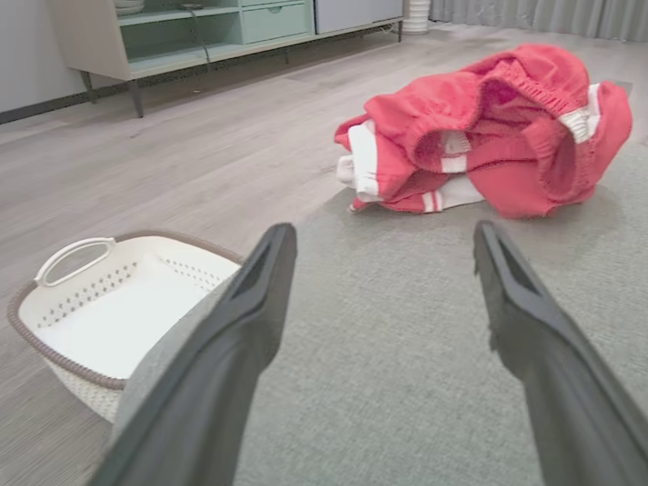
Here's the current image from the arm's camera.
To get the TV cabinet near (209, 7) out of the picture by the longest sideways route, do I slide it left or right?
Right.

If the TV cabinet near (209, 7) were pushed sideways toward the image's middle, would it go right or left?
Right.

